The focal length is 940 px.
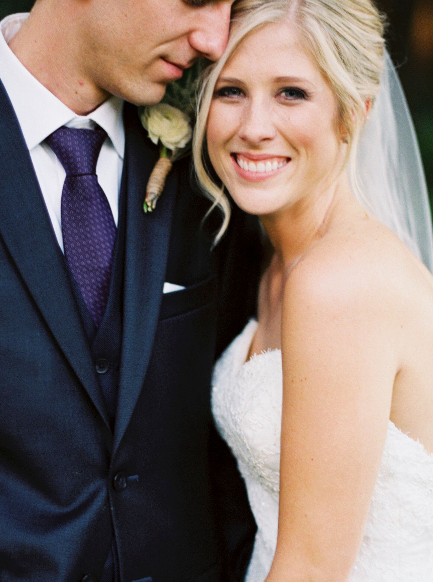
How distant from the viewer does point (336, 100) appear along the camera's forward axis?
2034mm

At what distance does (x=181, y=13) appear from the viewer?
1.97 metres

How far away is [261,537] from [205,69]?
1.05 meters

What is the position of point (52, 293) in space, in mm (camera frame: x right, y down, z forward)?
(-316, 4, 1808)

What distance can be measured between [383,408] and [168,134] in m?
0.79

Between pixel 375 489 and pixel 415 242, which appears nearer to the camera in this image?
pixel 375 489

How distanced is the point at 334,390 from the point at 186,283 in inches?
19.4

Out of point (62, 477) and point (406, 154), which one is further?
point (406, 154)

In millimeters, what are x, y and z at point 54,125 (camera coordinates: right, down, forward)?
(-334, -339, 1961)

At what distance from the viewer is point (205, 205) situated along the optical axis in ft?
7.23

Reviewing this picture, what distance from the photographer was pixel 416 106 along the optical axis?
13.6 m

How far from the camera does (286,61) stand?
1.99 meters

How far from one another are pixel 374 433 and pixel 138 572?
1.93ft

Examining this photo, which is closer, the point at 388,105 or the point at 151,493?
the point at 151,493

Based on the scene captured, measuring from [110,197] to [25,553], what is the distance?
2.51ft

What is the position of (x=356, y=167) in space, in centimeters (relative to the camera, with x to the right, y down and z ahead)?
(32, -28, 217)

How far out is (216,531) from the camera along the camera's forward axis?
219 cm

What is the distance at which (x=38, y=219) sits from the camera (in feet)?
6.04

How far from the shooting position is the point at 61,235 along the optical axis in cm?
193

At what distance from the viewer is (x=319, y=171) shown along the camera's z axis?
2067 millimetres

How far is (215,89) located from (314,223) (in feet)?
1.19
